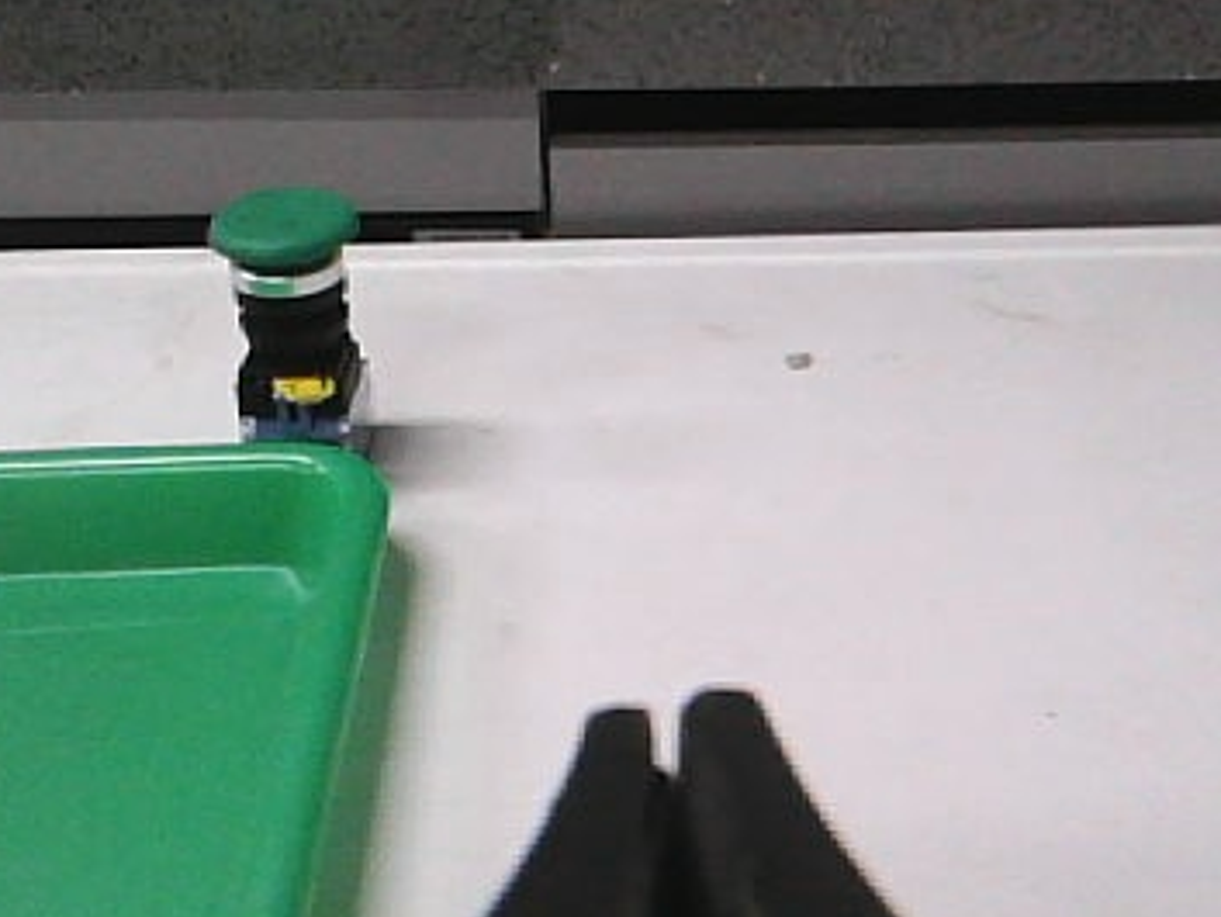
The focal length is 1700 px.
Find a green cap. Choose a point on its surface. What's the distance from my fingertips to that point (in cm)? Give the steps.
Where the fingertips would meet: pixel (703, 832), depth ≈ 11.7 cm
Green cap: pixel (292, 230), depth ≈ 43.2 cm
Forward = object depth − fingertip depth = 43.2 − 11.7 = 31.5 cm
Right of the fingertips ≈ -9.6 cm
Down from the fingertips ≈ -6.6 cm
Distance = √(forward² + right² + down²) = √(31.5² + (-9.6)² + (-6.6)²) = 33.6 cm
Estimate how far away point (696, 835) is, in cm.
9.3
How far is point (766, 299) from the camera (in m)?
0.558
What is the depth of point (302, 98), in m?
0.581
